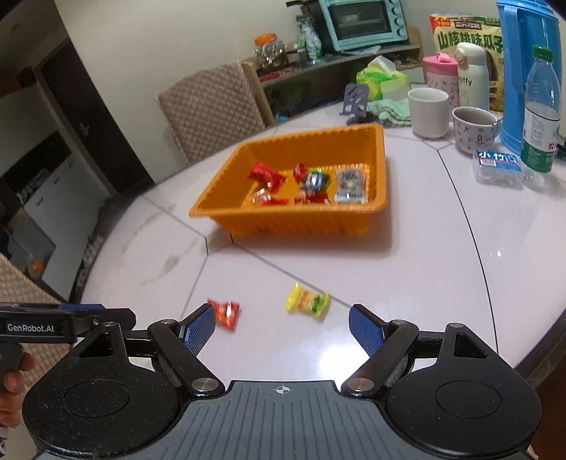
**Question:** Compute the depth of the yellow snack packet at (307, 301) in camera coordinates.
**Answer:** 28.2 cm.

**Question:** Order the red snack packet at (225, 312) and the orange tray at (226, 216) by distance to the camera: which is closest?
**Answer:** The red snack packet.

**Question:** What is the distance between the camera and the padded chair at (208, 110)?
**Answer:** 110.0 cm.

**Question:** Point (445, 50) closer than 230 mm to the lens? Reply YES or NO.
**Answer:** NO.

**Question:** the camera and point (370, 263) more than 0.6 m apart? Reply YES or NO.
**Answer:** NO.

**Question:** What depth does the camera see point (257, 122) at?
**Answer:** 118.5 cm.

